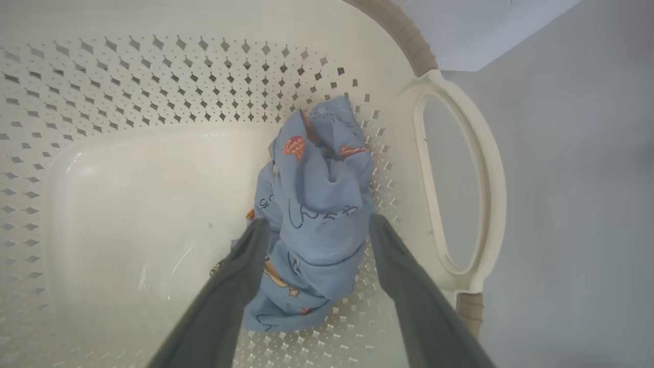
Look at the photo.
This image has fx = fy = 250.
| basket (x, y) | <153, 76> |
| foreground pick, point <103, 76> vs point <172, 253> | point <103, 76> |
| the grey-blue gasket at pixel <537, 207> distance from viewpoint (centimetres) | Not in view. |
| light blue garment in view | Yep. |
